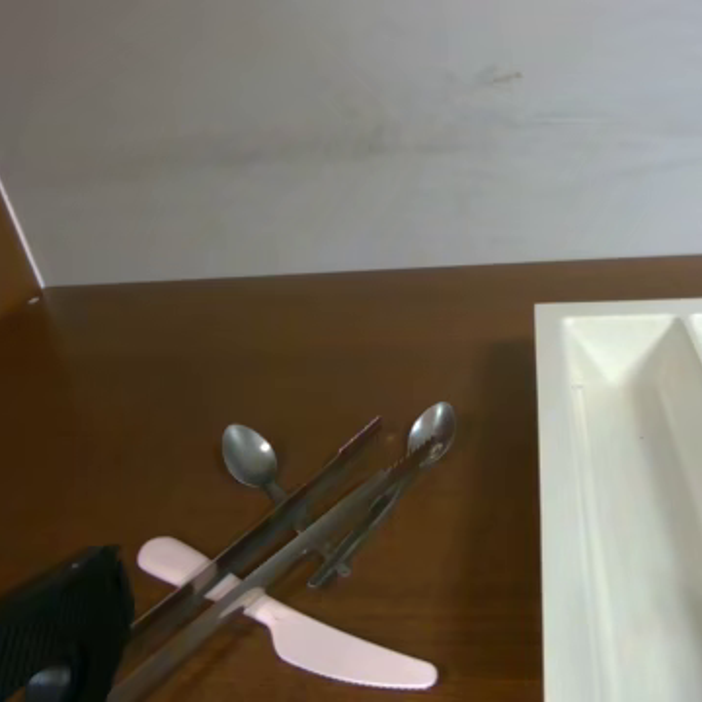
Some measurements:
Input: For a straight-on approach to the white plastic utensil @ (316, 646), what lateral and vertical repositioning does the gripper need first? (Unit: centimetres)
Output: The in-plane displacement between the gripper axis and the white plastic utensil @ (316, 646) amounts to 5.0 cm to the left and 16.2 cm down.
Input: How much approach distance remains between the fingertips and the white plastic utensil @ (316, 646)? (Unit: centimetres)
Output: The approach-axis offset between the TCP and the white plastic utensil @ (316, 646) is 11.8 cm.
